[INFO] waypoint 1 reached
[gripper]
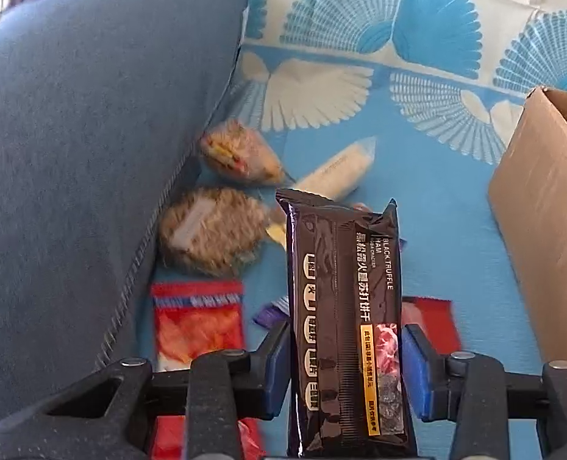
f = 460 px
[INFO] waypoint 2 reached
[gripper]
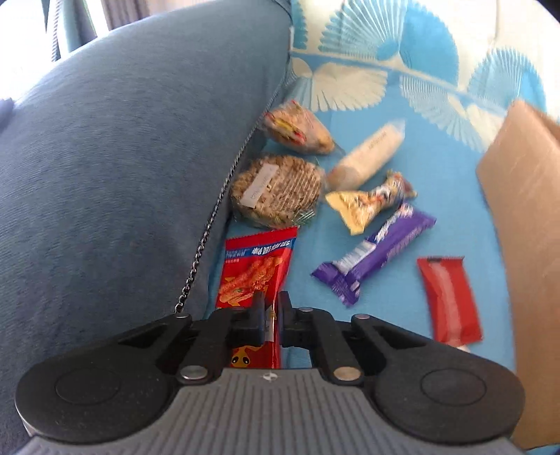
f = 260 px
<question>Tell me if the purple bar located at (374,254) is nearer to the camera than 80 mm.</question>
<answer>No</answer>
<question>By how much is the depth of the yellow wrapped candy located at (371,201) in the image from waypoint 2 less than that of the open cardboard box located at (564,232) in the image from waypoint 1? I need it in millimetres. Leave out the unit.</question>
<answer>90</answer>
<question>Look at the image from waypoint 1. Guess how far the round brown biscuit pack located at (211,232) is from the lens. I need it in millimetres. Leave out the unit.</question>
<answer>331</answer>
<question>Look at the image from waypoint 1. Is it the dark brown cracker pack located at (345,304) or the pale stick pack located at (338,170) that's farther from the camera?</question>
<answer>pale stick pack</answer>
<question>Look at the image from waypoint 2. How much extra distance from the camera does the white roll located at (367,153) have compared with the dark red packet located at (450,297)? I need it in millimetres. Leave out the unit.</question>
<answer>47</answer>
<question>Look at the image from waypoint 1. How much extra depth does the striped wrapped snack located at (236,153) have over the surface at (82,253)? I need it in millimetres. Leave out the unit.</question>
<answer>164</answer>
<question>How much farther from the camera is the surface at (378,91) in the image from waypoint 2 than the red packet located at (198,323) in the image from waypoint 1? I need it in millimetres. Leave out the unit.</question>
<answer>85</answer>
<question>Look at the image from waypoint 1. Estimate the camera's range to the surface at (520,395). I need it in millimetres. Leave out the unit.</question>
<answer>85</answer>
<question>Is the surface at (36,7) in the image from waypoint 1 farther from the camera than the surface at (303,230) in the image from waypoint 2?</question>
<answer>Yes</answer>
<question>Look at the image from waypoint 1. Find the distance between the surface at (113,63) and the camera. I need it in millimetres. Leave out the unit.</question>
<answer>257</answer>
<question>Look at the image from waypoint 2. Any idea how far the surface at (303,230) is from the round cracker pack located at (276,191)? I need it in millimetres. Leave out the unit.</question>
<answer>41</answer>
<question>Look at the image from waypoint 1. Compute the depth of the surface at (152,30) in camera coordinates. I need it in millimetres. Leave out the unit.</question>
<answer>312</answer>
